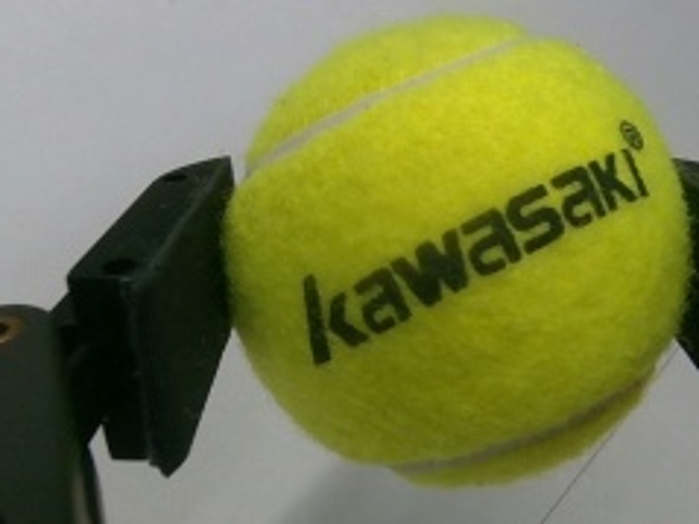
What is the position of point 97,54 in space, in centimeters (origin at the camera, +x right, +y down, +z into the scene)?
(-10.2, -8.5, 26.9)

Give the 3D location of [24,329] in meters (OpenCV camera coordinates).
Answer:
(-0.037, 0.008, 0.077)

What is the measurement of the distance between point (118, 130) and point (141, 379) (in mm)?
187

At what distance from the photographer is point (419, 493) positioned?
17.6 centimetres

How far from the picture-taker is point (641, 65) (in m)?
0.285

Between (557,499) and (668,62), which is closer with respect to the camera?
(557,499)

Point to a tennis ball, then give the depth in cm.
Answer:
(457, 250), 7.6 cm

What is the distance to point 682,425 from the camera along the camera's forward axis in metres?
0.190

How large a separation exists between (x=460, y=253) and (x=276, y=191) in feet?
0.089

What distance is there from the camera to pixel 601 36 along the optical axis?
0.968 ft

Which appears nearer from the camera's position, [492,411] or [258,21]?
[492,411]

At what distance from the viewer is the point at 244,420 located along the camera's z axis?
18.6 centimetres

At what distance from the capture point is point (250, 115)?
0.254 m

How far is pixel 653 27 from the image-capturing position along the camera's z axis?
0.992 ft

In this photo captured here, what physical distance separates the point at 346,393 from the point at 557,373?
0.090ft

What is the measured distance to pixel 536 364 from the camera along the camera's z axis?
0.251 feet

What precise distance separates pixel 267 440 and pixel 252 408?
0.011 m

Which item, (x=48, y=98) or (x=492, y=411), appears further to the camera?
(x=48, y=98)
